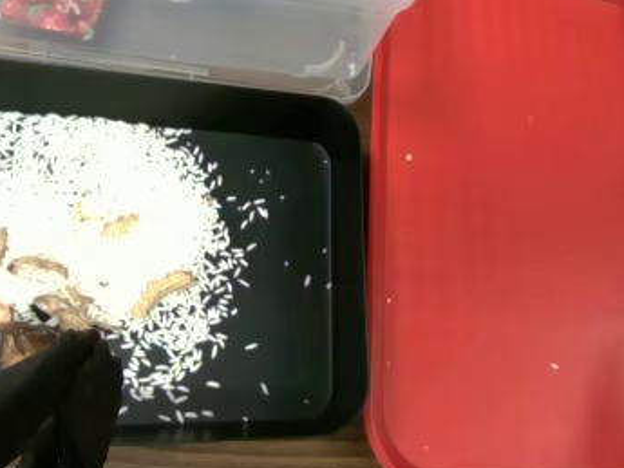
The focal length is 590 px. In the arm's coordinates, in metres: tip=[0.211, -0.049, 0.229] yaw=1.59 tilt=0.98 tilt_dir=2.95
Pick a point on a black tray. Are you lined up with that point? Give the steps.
Black tray: at (277, 132)
Spot straight below the gripper: (257, 429)
Offset right in the image ≈ -0.008 m, ignoring height (the point only appears right of the landing spot because of the viewpoint)
Offset up in the image ≈ 0.170 m
Image right, in the arm's axes = (cos(yaw), sin(yaw)) = (cos(1.59), sin(1.59)) = (-0.019, 1.000)
Image up, in the arm's axes = (-sin(yaw), cos(yaw)) = (-1.000, -0.019)
Move = offset right × image right + offset up × image up = -0.008 × (-0.019, 1.000) + 0.170 × (-1.000, -0.019) = (-0.170, -0.011) m
Target = tip + move = (0.211, -0.049) + (-0.170, -0.011) = (0.041, -0.060) m
Length of the move = √((-0.170)² + (-0.011)²) = 0.170 m
Lined up (within 0.02 m)? 0.170 ≥ 0.02, so no
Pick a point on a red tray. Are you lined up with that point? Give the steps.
Red tray: at (563, 252)
Spot straight below the gripper: (257, 429)
Offset right in the image ≈ 0.192 m
Offset up in the image ≈ 0.115 m
Image right, in the arm's axes = (cos(yaw), sin(yaw)) = (cos(1.59), sin(1.59)) = (-0.019, 1.000)
Image up, in the arm's axes = (-sin(yaw), cos(yaw)) = (-1.000, -0.019)
Move = offset right × image right + offset up × image up = 0.192 × (-0.019, 1.000) + 0.115 × (-1.000, -0.019) = (-0.119, 0.190) m
Target = tip + move = (0.211, -0.049) + (-0.119, 0.190) = (0.092, 0.141) m
Length of the move = √((-0.119)² + 0.190²) = 0.224 m
Lined up (within 0.02 m)? 0.224 ≥ 0.02, so no
